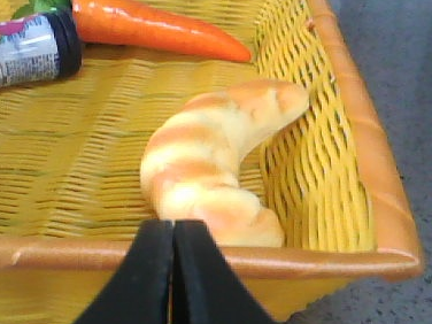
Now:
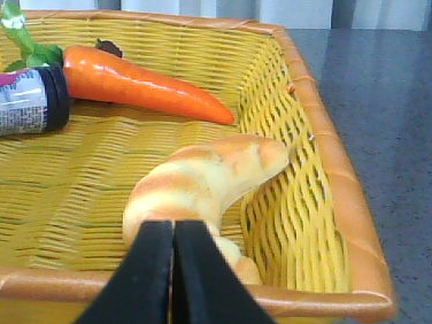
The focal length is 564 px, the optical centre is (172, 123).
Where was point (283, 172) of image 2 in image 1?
[303, 116]
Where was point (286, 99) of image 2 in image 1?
[305, 36]
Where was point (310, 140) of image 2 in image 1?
[331, 82]
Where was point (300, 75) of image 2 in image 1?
[320, 10]
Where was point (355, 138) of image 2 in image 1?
[378, 70]
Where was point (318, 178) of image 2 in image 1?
[340, 124]
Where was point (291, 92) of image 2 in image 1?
[310, 28]
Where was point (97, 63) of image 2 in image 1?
[106, 5]
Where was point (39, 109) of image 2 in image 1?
[50, 57]
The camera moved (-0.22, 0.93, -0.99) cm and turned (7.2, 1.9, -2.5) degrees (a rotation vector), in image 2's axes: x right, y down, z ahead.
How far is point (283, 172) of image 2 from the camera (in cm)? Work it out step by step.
In image 1: (303, 116)
Lens distortion: small
Without the rotation = (303, 116) rotated by (-7.2, -1.9, 2.5) degrees = (283, 192)
Disparity in y = 192 - 172 = 20 px
Pixels from centre = 192 - 123 = 69 px
Depth = (focal length * move down - pixels from centre * move ahead) / disparity = (564 * 0.93 - 69 * (-0.99)) / 20 = (524.52 - (-68.31)) / 20 = 592.83 / 20 = 29.6 cm
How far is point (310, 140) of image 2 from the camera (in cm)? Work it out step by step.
In image 1: (331, 82)
Lens distortion: small
Without the rotation = (331, 82) rotated by (-7.2, -1.9, 2.5) degrees = (311, 160)
Disparity in y = 160 - 140 = 20 px
Pixels from centre = 160 - 123 = 37 px
Depth = (focal length * move down - pixels from centre * move ahead) / disparity = (564 * 0.93 - 37 * (-0.99)) / 20 = (524.52 - (-36.63)) / 20 = 561.15 / 20 = 28.1 cm
